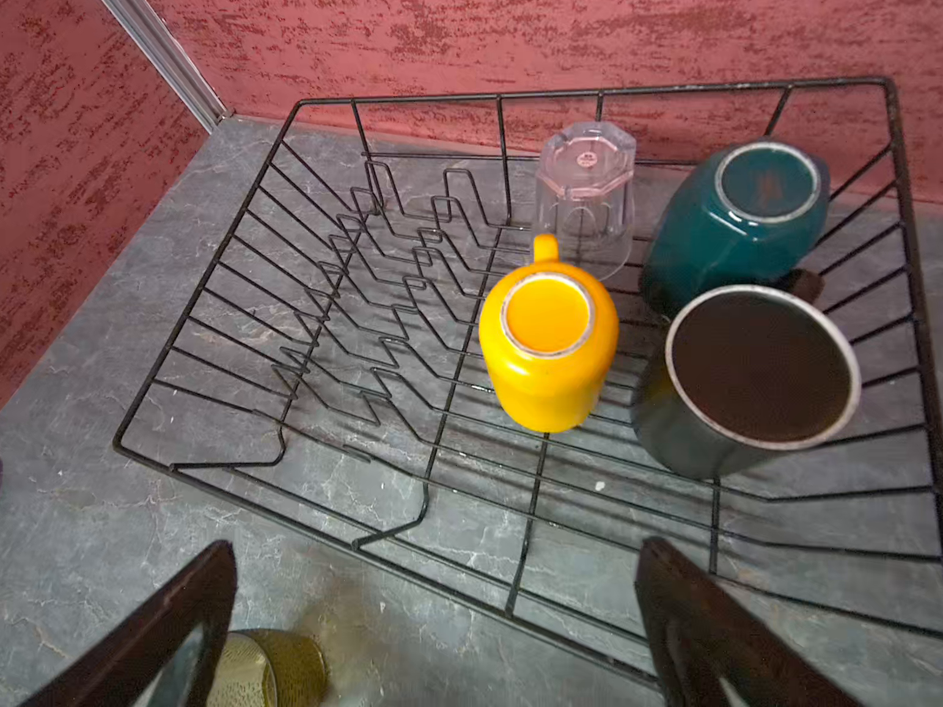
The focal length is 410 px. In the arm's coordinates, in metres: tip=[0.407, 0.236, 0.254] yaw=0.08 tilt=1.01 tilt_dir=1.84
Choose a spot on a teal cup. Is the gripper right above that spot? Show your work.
Teal cup: pixel (744, 216)
Where the gripper would land: (520, 574)
Gap right in the image ≈ 0.146 m
Gap up in the image ≈ 0.151 m
Image right, in the arm's axes = (cos(yaw), sin(yaw)) = (cos(0.08), sin(0.08)) = (0.997, 0.080)
Image up, in the arm's axes = (-sin(yaw), cos(yaw)) = (-0.080, 0.997)
Move = gap right × image right + gap up × image up = 0.146 × (0.997, 0.080) + 0.151 × (-0.080, 0.997) = (0.133, 0.162) m
Goal = tip + move = (0.407, 0.236) + (0.133, 0.162) = (0.540, 0.398) m
Distance to move = √(0.133² + 0.162²) = 0.210 m
Lined up (within 0.02 m)? 0.210 ≥ 0.02, so no
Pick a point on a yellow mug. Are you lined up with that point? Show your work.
Yellow mug: pixel (549, 326)
Where the gripper would land: (520, 574)
Gap right in the image ≈ 0.040 m
Gap up in the image ≈ 0.113 m
Image right, in the arm's axes = (cos(yaw), sin(yaw)) = (cos(0.08), sin(0.08)) = (0.997, 0.080)
Image up, in the arm's axes = (-sin(yaw), cos(yaw)) = (-0.080, 0.997)
Move = gap right × image right + gap up × image up = 0.040 × (0.997, 0.080) + 0.113 × (-0.080, 0.997) = (0.031, 0.116) m
Goal = tip + move = (0.407, 0.236) + (0.031, 0.116) = (0.438, 0.352) m
Distance to move = √(0.031² + 0.116²) = 0.120 m
Lined up (within 0.02 m)? 0.120 ≥ 0.02, so no
